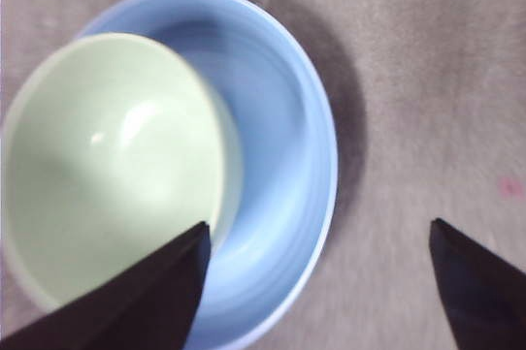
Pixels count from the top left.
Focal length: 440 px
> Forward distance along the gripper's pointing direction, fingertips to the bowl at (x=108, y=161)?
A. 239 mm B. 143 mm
B
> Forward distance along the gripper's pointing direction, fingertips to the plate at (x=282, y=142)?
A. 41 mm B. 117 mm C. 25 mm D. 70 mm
B
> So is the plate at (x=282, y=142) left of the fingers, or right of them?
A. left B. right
A
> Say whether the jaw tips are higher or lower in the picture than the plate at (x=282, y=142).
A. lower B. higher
A
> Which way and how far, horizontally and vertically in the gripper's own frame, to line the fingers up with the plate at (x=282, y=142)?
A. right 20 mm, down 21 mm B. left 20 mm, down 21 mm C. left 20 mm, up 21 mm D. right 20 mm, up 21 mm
B
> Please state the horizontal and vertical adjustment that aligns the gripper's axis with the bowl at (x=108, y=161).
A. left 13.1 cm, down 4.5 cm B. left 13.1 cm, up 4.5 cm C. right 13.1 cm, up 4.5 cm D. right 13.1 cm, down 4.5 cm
A
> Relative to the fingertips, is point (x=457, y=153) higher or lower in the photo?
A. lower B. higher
B
